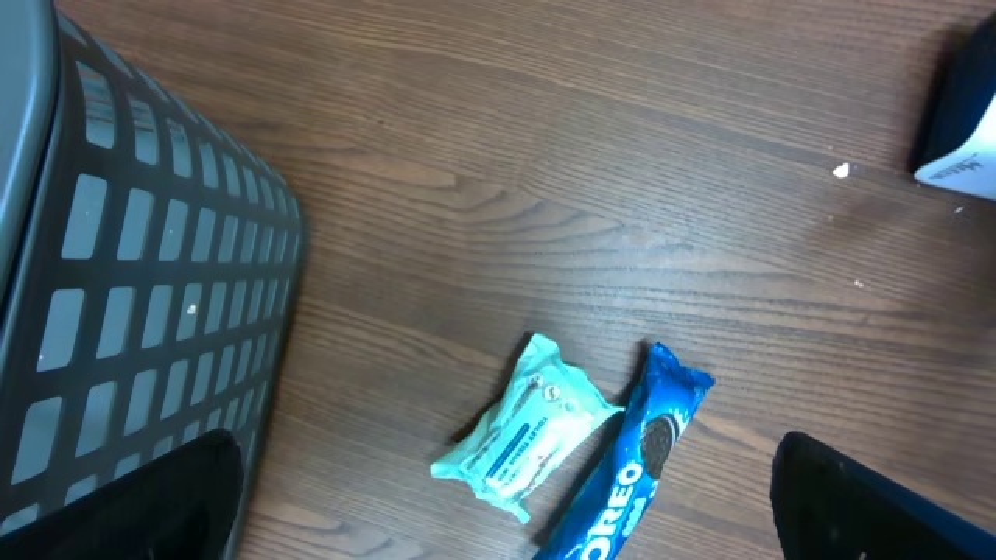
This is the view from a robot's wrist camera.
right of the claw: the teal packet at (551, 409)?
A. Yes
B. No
A
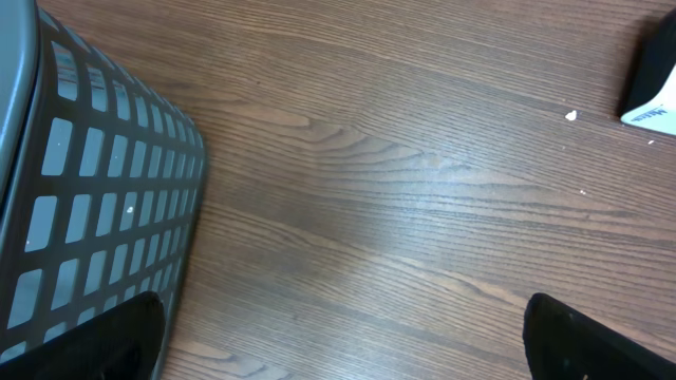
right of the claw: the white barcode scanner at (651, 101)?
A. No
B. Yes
B
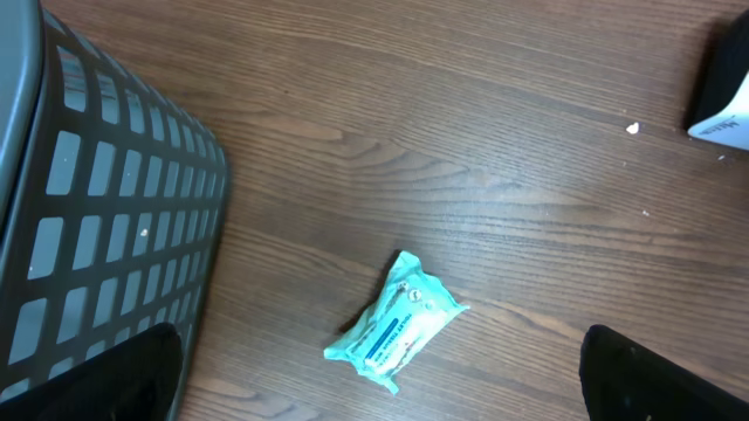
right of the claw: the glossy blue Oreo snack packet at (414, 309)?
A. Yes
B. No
A
